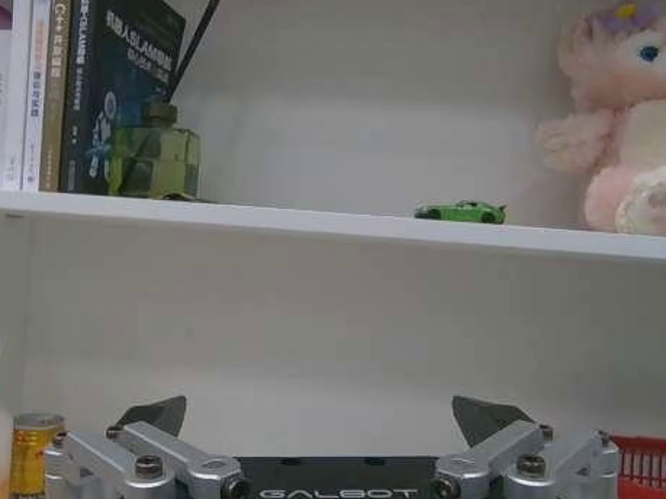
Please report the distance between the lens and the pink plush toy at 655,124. 23.8 inches.
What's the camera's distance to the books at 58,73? 22.2 inches.
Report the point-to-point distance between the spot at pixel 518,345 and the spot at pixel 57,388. 24.1 inches.
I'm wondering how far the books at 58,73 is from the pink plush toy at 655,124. 23.8 inches.
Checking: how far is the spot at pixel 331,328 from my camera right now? 28.9 inches.
